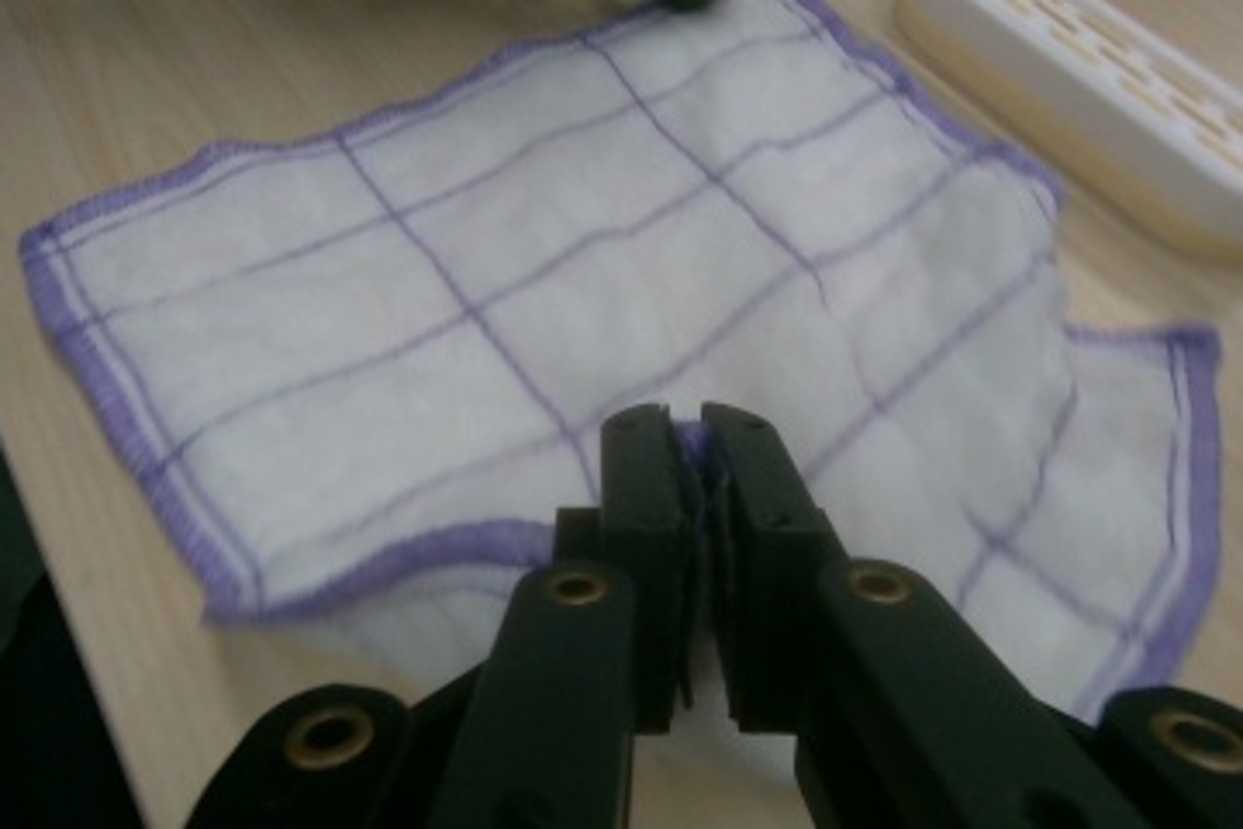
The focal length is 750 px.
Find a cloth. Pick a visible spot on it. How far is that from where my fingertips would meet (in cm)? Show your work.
Where the fingertips would meet: at (668, 472), depth ~ 11.2 cm
Cloth: at (678, 215), depth ~ 22.5 cm
Ahead = object depth - fingertip depth = 22.5 - 11.2 = 11.3 cm
Right of the fingertips ~ 1.2 cm
Down from the fingertips ~ -6.9 cm
Straight-line distance = sqrt(ahead**2 + right**2 + down**2) = sqrt(11.3**2 + 1.2**2 + (-6.9)**2) = 13.3 cm
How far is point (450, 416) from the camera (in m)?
0.187
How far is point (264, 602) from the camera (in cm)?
16.3
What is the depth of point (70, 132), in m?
0.221
